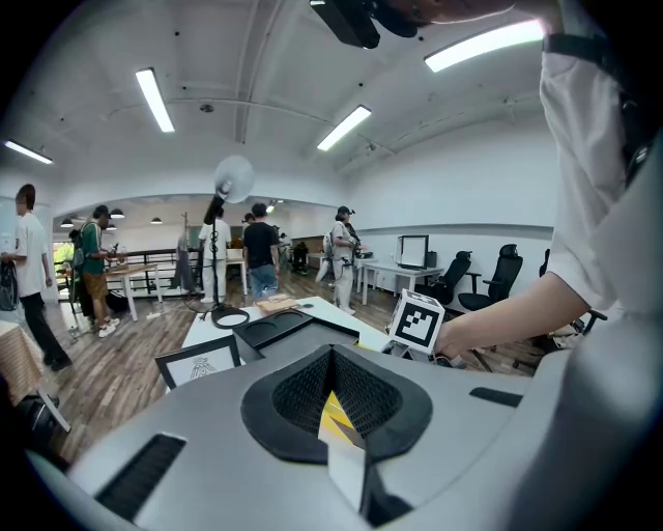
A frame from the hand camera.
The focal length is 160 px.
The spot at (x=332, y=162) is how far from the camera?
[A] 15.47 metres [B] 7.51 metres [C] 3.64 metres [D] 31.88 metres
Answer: C
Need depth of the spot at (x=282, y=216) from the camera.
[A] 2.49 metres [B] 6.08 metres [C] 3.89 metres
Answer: B
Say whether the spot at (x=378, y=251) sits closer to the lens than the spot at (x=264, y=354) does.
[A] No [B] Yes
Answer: A
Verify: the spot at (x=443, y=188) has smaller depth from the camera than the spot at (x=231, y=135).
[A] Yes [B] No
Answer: A
